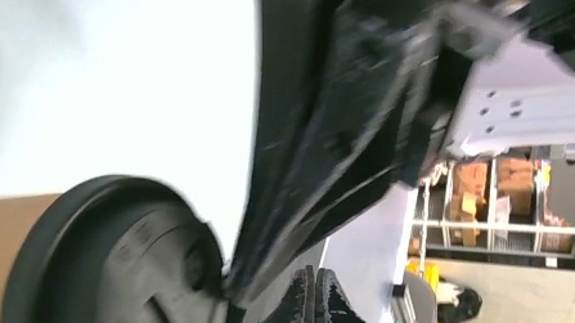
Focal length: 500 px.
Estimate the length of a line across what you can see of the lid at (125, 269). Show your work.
Actual size ~ 7.2 cm
Edge pixels: (13, 268), (220, 271)
Size in the image = sqrt((220 - 13)**2 + (271 - 268)**2) = 207 px
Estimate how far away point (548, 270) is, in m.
4.531
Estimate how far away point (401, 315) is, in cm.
103.5
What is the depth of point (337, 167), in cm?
16.8
